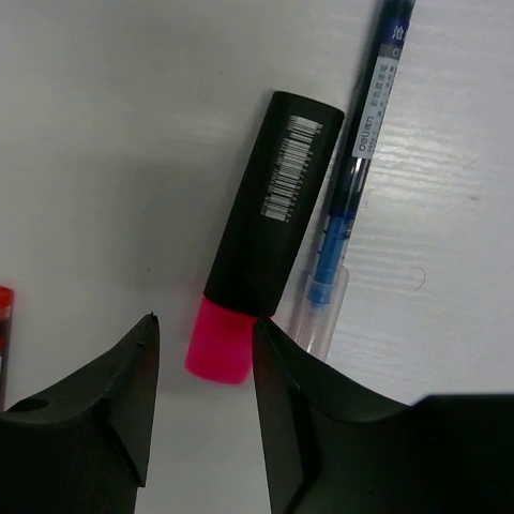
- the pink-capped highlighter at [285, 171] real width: 2.6 cm.
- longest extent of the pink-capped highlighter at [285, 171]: 10.7 cm.
